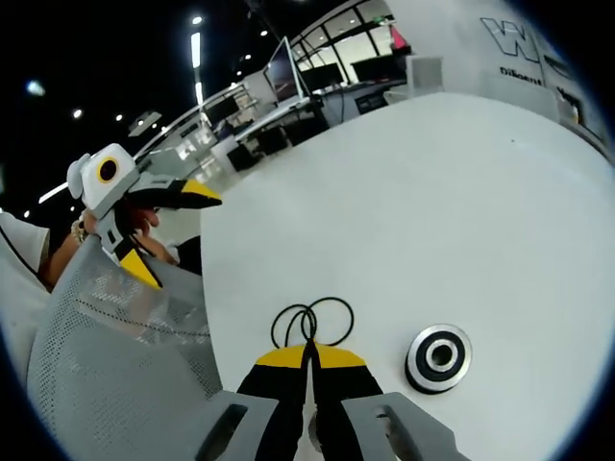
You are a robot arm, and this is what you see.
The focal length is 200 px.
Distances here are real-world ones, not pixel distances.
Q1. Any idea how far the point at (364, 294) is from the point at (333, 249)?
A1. 6.3 cm.

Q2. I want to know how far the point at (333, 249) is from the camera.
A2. 20.4 cm.

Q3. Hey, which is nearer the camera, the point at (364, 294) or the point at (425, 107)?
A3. The point at (364, 294).

